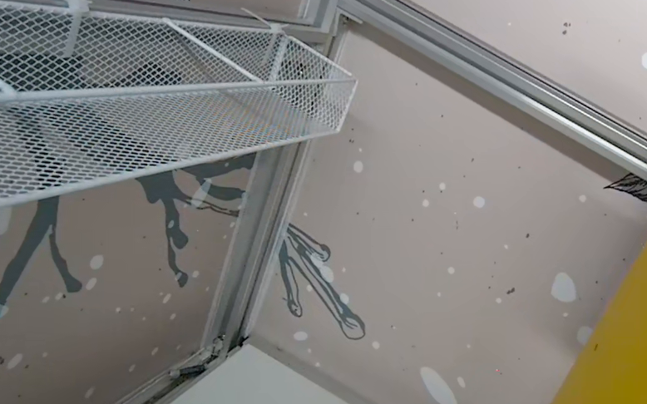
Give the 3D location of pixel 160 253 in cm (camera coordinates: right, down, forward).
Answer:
(-14.7, 5.0, 62.9)

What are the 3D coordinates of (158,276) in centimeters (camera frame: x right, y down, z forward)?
(-15.3, 7.3, 64.5)

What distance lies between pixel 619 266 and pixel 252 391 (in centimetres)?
43.5

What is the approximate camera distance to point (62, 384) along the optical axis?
0.60 metres

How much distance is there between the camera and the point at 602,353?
1.285 feet

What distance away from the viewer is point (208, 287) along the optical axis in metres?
0.74

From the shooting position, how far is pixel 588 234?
1.856ft

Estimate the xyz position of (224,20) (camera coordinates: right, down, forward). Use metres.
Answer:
(-0.067, -0.131, 0.492)

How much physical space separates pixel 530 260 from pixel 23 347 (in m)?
0.46

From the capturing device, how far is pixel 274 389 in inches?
27.20

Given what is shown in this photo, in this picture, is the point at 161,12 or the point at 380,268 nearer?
the point at 161,12

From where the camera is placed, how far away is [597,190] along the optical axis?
0.55m

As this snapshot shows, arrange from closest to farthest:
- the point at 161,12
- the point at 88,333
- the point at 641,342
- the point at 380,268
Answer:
1. the point at 641,342
2. the point at 161,12
3. the point at 88,333
4. the point at 380,268

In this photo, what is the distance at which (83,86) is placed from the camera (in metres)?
0.40

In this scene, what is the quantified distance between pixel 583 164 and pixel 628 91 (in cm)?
8.4

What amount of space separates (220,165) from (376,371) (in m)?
0.30

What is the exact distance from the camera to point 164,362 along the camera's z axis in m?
0.73

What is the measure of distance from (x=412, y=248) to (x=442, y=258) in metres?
0.04

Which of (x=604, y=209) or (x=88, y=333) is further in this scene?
(x=88, y=333)

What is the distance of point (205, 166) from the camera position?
0.62 m

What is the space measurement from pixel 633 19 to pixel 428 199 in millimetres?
286

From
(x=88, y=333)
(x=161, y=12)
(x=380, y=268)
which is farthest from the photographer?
(x=380, y=268)
